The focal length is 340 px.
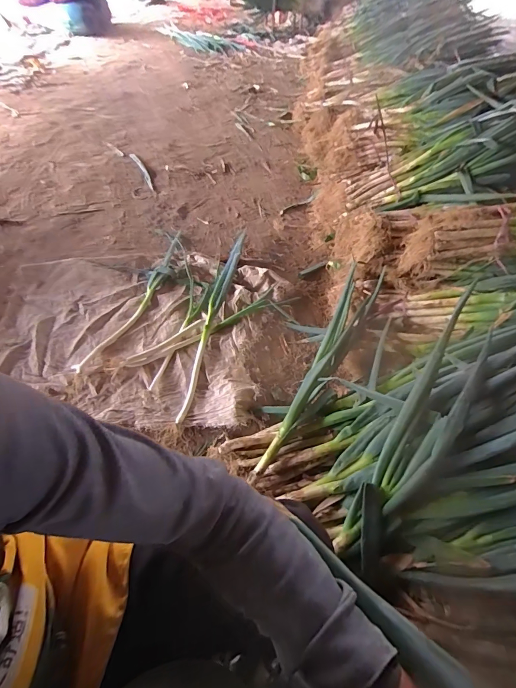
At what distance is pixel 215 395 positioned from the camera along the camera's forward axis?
1.04m

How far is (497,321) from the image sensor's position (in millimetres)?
1001

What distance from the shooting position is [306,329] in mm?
1226

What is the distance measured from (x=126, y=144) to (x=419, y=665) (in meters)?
2.64

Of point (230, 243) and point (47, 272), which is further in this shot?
point (230, 243)

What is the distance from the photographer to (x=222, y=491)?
1.084ft

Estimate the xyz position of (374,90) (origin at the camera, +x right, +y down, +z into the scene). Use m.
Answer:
(0.777, -1.686, 2.249)

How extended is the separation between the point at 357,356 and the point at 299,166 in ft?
5.07

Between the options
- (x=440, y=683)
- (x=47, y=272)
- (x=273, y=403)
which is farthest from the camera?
(x=47, y=272)

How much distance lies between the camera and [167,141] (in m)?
2.19

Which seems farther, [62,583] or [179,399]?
[179,399]

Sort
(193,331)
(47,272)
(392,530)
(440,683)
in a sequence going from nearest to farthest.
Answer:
(440,683)
(392,530)
(193,331)
(47,272)

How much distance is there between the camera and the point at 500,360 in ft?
2.63

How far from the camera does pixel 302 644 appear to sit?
11.04 inches

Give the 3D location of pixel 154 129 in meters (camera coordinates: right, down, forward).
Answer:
(-0.698, -1.446, 2.286)

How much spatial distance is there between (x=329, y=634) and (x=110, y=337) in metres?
1.09

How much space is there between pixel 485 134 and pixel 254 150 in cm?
137.6

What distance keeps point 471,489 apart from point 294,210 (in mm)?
1569

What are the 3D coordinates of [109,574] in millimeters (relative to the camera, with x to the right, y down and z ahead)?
(-174, 270, 397)

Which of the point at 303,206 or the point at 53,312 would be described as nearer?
the point at 53,312

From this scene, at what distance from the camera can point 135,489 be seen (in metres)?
0.26

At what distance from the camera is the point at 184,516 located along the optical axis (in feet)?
0.98

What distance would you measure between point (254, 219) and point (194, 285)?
2.009ft
